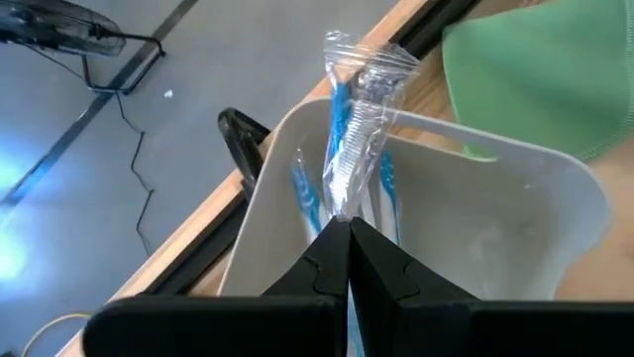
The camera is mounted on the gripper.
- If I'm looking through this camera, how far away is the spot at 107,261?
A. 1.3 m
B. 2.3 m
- A.
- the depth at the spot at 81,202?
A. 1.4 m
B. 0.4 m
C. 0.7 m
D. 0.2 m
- A.
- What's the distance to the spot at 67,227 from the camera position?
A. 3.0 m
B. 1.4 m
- B.
